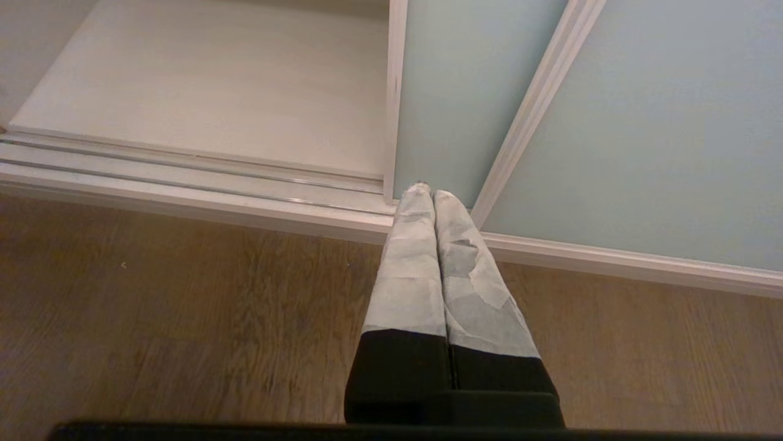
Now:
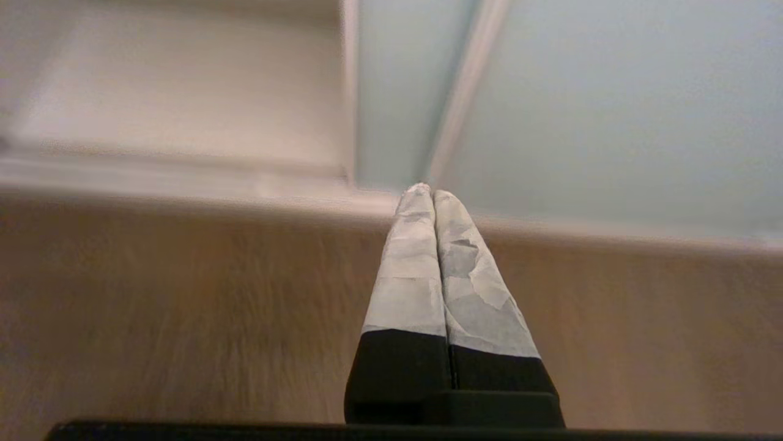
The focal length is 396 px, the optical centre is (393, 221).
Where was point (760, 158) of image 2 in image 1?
out of view
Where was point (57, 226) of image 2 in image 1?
[47, 224]
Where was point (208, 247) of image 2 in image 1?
[213, 258]
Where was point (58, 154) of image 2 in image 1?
[54, 141]
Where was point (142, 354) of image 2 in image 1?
[121, 386]
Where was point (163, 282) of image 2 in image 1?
[157, 297]
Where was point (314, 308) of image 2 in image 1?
[334, 342]
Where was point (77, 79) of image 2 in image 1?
[87, 60]
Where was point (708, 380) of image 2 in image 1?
out of view
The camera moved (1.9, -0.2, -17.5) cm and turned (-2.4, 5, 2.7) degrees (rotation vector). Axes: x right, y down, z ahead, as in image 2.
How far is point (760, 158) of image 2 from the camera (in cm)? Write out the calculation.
In image 1: out of view, so can't triangulate
Estimated depth ≈ 67.2 cm
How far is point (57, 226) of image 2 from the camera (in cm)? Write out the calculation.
In image 1: (47, 224)
Lens distortion: small
Corrected for the turn = (47, 224) rotated by (2.4, -5, -2.7) degrees = (-19, 226)
Parallax in x = -19 − 57 = -76 px
Pixels from centre = -19 − 393 = -412 px
Depth = (focal length × move right − pixels from centre × move ahead) / parallax = (396 × 1.9 − (-412) × (-17.5)) / (-76) = (752.4 − 7210) / (-76) = -6457.6 / (-76) = 85.0 cm
